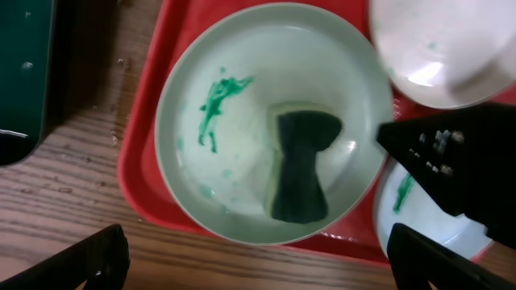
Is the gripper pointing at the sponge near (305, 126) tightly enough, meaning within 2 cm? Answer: nope
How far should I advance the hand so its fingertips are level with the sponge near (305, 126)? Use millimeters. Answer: 101
